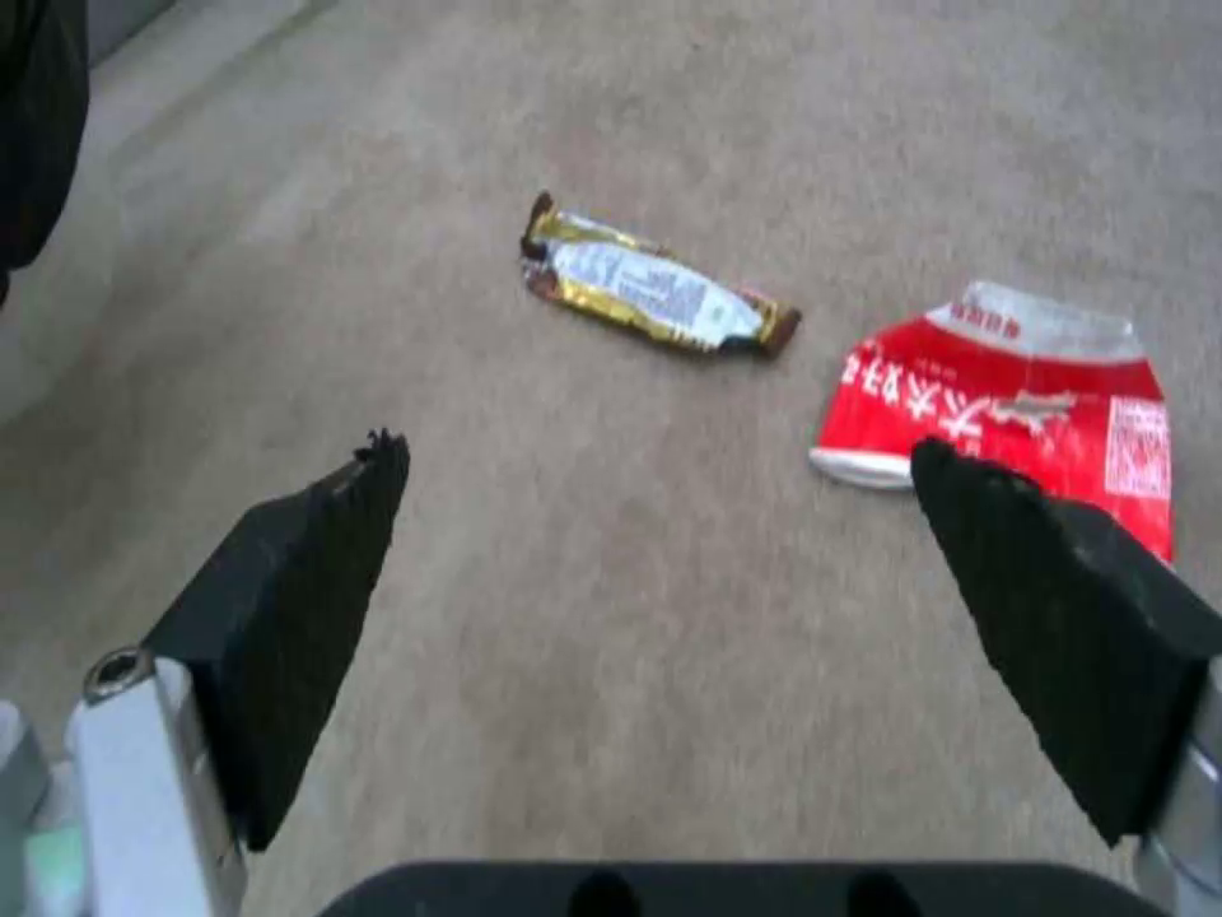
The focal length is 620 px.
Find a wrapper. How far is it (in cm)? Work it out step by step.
Position in the image: (656, 292)
Opposite edges: (522, 234), (777, 353)
Span in pixels = √((777 − 522)² + (353 − 234)²) = 281 px
True span ≈ 19.5 cm
Depth = focal length × true span ÷ span in pixels = 620 × 19.5 ÷ 281 = 43.0 cm
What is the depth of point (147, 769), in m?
0.061
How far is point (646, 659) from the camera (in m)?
0.293
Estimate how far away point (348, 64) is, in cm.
63.6
